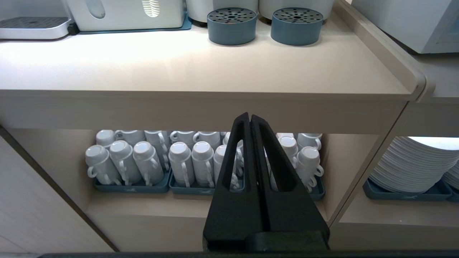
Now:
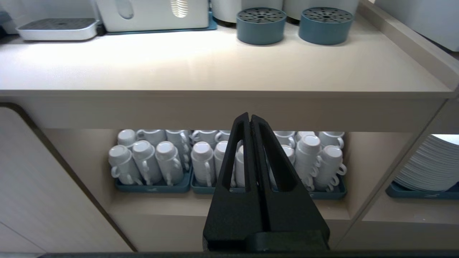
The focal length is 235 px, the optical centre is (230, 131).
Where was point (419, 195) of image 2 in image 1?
[398, 196]
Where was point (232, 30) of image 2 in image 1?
[205, 30]
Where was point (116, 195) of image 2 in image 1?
[94, 195]
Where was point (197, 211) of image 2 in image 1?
[176, 212]
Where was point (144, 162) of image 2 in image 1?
[121, 162]
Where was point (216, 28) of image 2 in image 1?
[189, 28]
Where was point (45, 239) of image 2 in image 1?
[25, 239]
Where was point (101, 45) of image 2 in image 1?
[73, 44]
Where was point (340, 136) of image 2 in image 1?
[318, 137]
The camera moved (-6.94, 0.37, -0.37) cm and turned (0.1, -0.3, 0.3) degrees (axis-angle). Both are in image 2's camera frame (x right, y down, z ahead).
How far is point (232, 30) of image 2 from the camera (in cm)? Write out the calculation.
Same point in image 1: (205, 30)
Lens distortion: small
Corrected for the turn = (205, 30) rotated by (-0.1, 0.3, -0.3) degrees = (206, 31)
Shift in x = 206 − 232 = -26 px
Pixels from centre = 206 − 230 = -24 px
Depth = (focal length × move right − pixels from centre × move ahead) / shift = (235 × (-6.94) − (-24) × (-0.37)) / (-26) = (-1630.9 − 8.88) / (-26) = -1639.78 / (-26) = 63.1 cm
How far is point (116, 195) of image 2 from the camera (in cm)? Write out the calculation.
Same point in image 1: (94, 195)
Lens distortion: small
Corrected for the turn = (94, 195) rotated by (-0.1, 0.3, -0.3) degrees = (96, 196)
Shift in x = 96 − 116 = -20 px
Pixels from centre = 96 − 230 = -134 px
Depth = (focal length × move right − pixels from centre × move ahead) / shift = (235 × (-6.94) − (-134) × (-0.37)) / (-20) = (-1630.9 − 49.58) / (-20) = -1680.48 / (-20) = 84.0 cm
